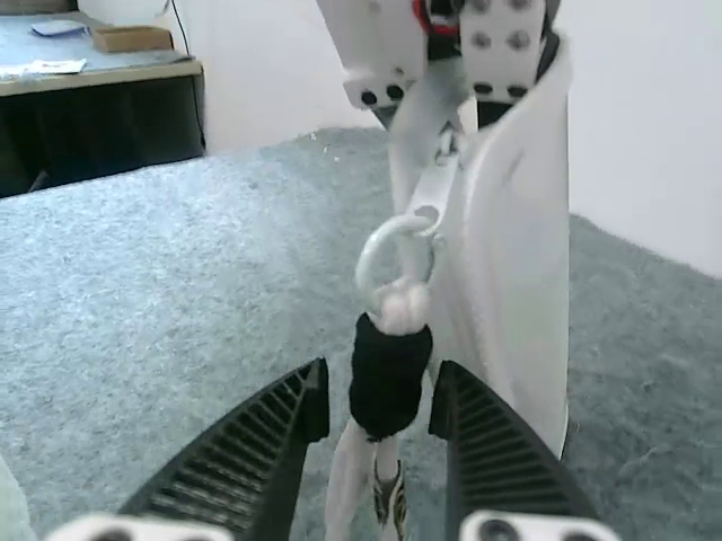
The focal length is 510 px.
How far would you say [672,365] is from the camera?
323mm

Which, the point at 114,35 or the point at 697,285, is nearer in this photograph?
the point at 697,285

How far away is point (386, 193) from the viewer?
49.5 cm

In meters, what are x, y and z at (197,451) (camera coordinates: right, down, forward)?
(-0.032, 0.033, 0.094)

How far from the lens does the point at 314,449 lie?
26.5cm

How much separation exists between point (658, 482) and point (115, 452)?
0.902 feet

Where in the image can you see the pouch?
(508, 249)

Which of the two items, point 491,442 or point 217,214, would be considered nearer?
point 491,442

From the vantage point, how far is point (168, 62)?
1.138 metres

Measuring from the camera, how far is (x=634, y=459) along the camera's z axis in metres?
0.267

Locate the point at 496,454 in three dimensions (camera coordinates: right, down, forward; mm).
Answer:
(23, 34, 95)

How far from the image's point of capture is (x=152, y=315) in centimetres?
34.2

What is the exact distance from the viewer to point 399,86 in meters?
0.156

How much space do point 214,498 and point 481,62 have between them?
0.397 ft

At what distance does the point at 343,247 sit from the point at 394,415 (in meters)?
0.295

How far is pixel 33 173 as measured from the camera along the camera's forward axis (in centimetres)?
124.0

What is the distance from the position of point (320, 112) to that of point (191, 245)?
0.472 m

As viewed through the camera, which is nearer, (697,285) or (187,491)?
(187,491)
